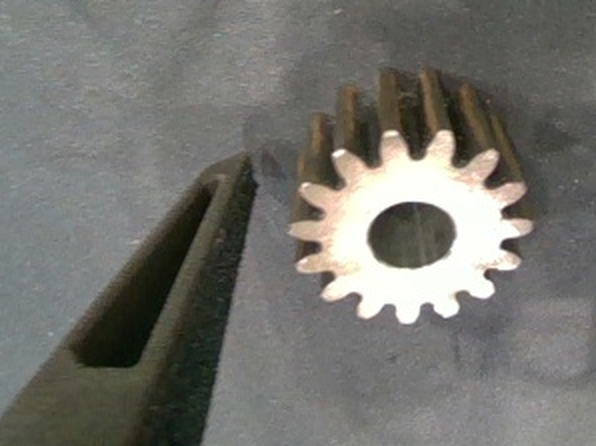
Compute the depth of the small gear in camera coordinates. 12.0 centimeters
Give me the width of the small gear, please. 4.0 centimeters
